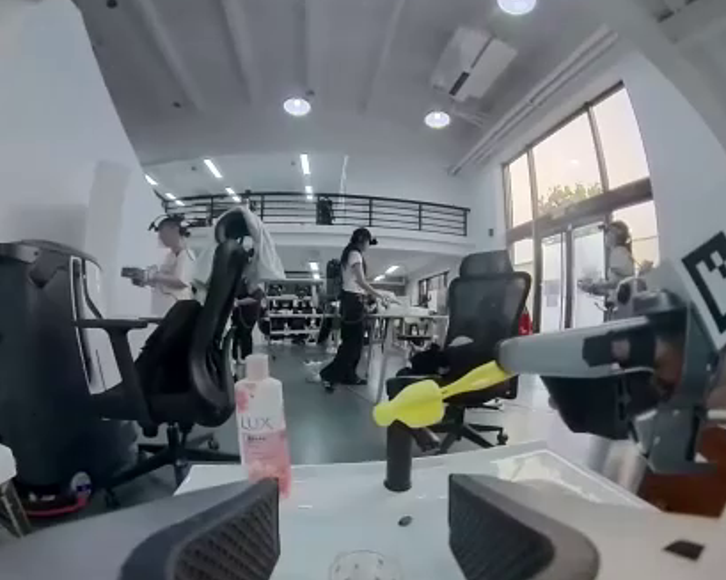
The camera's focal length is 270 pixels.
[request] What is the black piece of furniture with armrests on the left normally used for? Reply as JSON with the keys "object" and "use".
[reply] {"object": "office chair", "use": "sitting at a desk or table"}
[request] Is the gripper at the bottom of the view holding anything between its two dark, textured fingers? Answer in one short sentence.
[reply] No, its fingers are open and nothing is held between them.
[request] which of the spot at (435, 392) and the pink soap bottle at (261, 428) does the camera see from farther away
[reply] The pink soap bottle.
[request] Check if the spot at (398, 458) is closer to camera than the spot at pixel (350, 195).
[reply] Yes.
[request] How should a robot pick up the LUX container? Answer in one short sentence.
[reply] Grip it around the middle of its body with gentle, even pressure and keep it upright.
